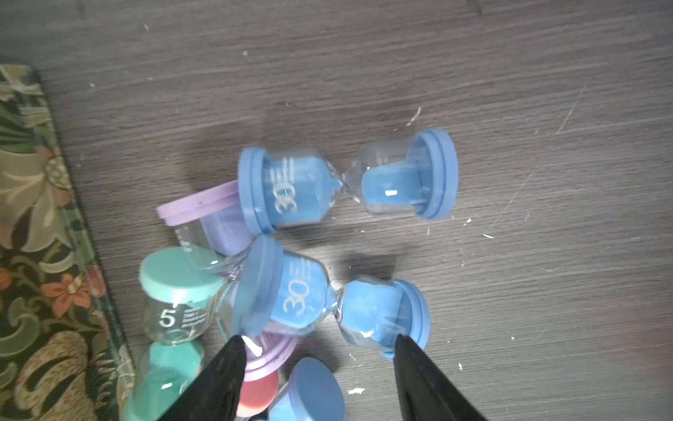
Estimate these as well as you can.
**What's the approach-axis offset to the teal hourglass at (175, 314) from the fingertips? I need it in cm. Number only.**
3

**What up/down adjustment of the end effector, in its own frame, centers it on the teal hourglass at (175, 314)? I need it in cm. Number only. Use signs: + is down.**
2

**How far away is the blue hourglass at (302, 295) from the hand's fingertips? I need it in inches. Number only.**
1

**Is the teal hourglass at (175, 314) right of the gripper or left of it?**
left

